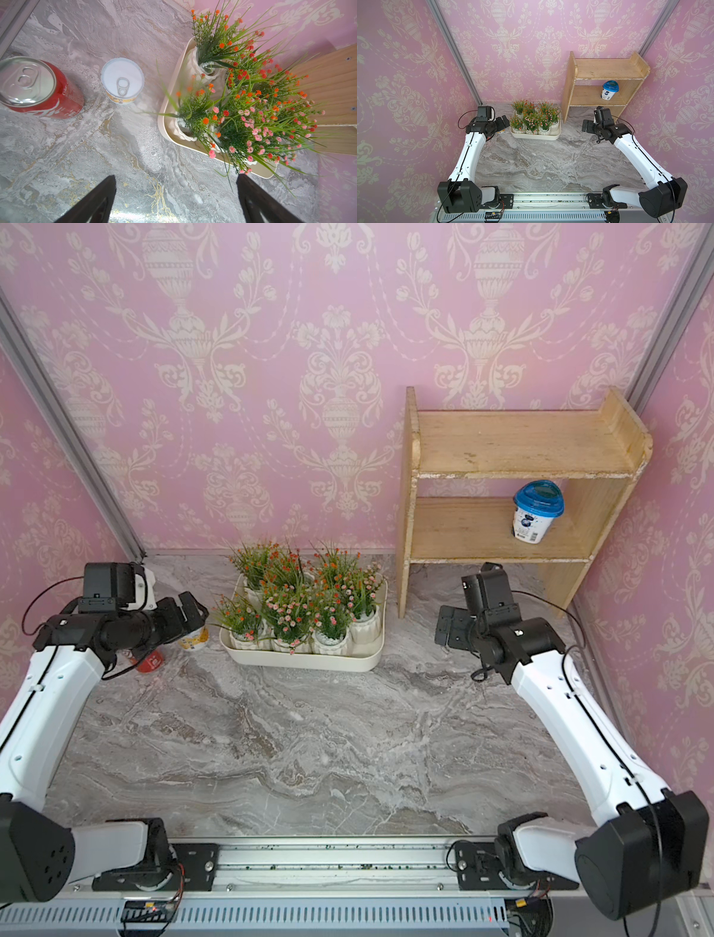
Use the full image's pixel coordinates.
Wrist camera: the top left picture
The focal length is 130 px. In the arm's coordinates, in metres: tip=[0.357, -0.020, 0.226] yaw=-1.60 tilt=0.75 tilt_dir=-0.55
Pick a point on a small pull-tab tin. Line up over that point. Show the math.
Small pull-tab tin: at (122, 80)
Going straight down, the gripper lands at: (138, 148)
Gap right in the picture: about -0.041 m
Gap up in the picture: about 0.122 m
Picture right, in the arm's axes = (cos(yaw), sin(yaw)) = (cos(-1.60), sin(-1.60)) = (-0.029, -1.000)
Picture up, in the arm's axes = (-sin(yaw), cos(yaw)) = (1.000, -0.029)
Move = gap right * picture right + gap up * picture up = -0.041 * (-0.029, -1.000) + 0.122 * (1.000, -0.029) = (0.123, 0.037) m
Target = tip + move = (0.357, -0.020) + (0.123, 0.037) = (0.480, 0.017) m
Length of the move = sqrt(0.123^2 + 0.037^2) = 0.128 m
Lined up to begin with (within 0.02 m)? 0.128 >= 0.02, so no
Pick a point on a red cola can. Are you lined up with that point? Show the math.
Red cola can: at (38, 90)
Going straight down, the gripper lands at: (138, 148)
Gap right in the picture: about -0.129 m
Gap up in the picture: about 0.078 m
Picture right, in the arm's axes = (cos(yaw), sin(yaw)) = (cos(-1.60), sin(-1.60)) = (-0.029, -1.000)
Picture up, in the arm's axes = (-sin(yaw), cos(yaw)) = (1.000, -0.029)
Move = gap right * picture right + gap up * picture up = -0.129 * (-0.029, -1.000) + 0.078 * (1.000, -0.029) = (0.082, 0.127) m
Target = tip + move = (0.357, -0.020) + (0.082, 0.127) = (0.439, 0.107) m
Length of the move = sqrt(0.082^2 + 0.127^2) = 0.151 m
Lined up (within 0.02 m)? 0.151 >= 0.02, so no
